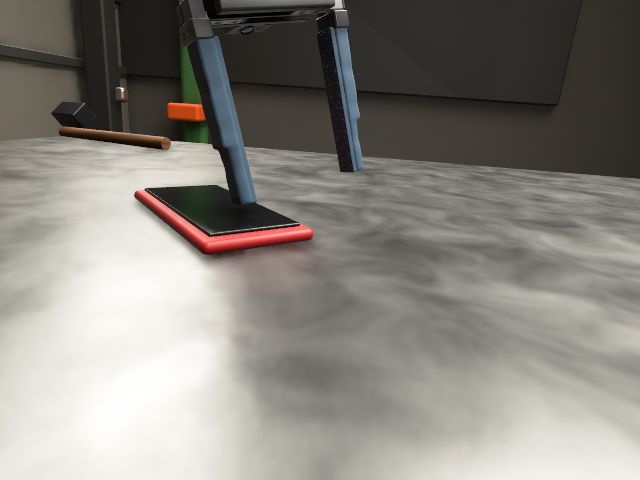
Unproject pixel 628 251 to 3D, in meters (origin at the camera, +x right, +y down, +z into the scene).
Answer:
(0.214, 0.008, 0.292)

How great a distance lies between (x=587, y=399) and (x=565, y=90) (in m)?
1.797

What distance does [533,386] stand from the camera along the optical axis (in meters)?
0.134

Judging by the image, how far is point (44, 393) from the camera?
0.376 feet

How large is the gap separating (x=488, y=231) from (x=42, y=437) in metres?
0.295

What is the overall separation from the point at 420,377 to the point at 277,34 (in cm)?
168.4

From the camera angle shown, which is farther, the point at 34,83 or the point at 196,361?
the point at 34,83

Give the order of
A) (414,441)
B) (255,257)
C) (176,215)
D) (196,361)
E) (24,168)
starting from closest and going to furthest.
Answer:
(414,441)
(196,361)
(255,257)
(176,215)
(24,168)

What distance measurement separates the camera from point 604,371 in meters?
0.145

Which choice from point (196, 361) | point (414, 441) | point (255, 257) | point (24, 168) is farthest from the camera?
point (24, 168)

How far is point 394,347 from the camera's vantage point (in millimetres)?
150

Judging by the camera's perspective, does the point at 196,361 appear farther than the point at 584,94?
No

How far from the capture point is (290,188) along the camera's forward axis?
1.397 feet

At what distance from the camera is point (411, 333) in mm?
161

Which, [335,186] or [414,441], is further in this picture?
[335,186]

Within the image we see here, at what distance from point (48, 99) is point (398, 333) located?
1.503 m

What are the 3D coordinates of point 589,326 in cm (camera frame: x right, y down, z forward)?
(11.3, 3.6, 17.7)

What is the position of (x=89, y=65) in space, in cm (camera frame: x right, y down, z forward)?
(-75.7, -57.3, 138.2)

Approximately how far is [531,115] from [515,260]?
1617mm

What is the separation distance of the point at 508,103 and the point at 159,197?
5.387 ft

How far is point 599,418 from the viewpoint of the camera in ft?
0.398

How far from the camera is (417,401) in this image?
4.83 inches

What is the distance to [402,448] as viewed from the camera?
105 millimetres
